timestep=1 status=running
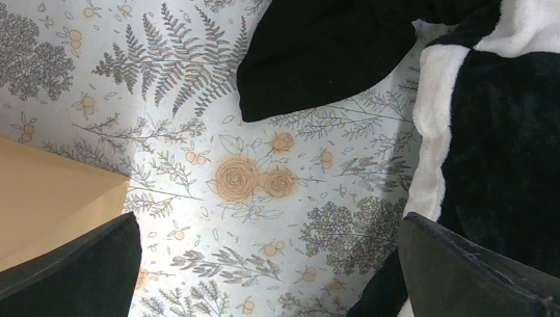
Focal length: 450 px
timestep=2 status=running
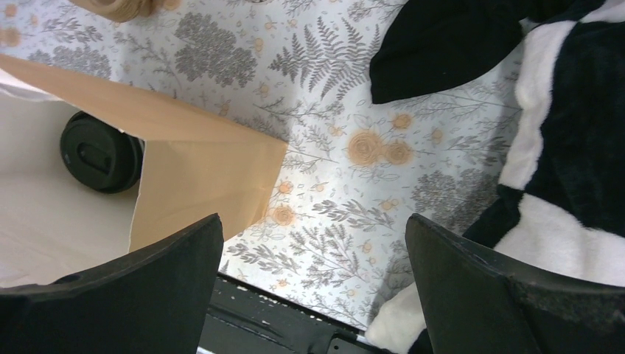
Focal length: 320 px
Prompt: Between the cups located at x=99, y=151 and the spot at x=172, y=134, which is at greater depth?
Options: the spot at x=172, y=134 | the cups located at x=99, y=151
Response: the cups located at x=99, y=151

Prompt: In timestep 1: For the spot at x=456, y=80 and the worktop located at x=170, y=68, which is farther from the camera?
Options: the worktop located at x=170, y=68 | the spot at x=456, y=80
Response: the worktop located at x=170, y=68

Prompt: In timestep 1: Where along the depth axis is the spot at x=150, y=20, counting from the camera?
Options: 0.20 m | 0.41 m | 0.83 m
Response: 0.41 m

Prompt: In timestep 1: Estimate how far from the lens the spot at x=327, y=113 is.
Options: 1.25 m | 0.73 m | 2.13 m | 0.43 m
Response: 0.43 m

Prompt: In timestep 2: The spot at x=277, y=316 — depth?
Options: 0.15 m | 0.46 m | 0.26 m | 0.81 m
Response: 0.46 m

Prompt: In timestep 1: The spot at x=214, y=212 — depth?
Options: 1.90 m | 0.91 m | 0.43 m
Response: 0.43 m

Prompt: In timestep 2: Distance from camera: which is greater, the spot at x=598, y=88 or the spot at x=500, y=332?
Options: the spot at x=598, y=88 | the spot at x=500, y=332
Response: the spot at x=598, y=88

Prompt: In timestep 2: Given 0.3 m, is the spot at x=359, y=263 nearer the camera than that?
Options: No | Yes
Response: No

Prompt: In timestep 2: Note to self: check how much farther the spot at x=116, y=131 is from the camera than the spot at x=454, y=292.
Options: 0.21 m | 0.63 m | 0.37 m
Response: 0.21 m

